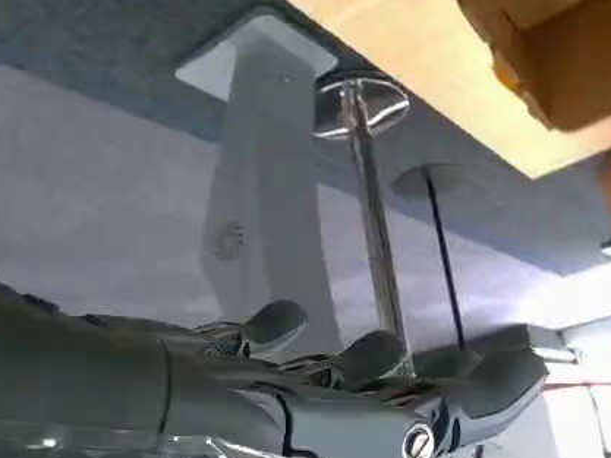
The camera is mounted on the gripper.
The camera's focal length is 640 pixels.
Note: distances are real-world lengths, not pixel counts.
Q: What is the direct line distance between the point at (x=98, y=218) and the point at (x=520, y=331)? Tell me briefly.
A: About 4.15 m, straight-line.
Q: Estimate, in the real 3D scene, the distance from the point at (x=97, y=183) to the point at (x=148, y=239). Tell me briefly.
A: Somewhere around 0.54 m.
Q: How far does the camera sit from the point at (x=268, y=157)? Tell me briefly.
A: That's 1.43 m.
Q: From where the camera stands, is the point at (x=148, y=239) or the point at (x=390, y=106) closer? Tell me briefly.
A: The point at (x=390, y=106) is closer.
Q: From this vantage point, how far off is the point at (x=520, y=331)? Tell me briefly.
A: It's 5.47 m away.
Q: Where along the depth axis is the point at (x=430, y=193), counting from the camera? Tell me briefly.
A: The depth is 2.46 m.
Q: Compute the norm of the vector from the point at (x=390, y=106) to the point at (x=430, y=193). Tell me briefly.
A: It comes to 0.64 m.
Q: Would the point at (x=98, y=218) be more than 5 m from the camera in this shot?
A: No.
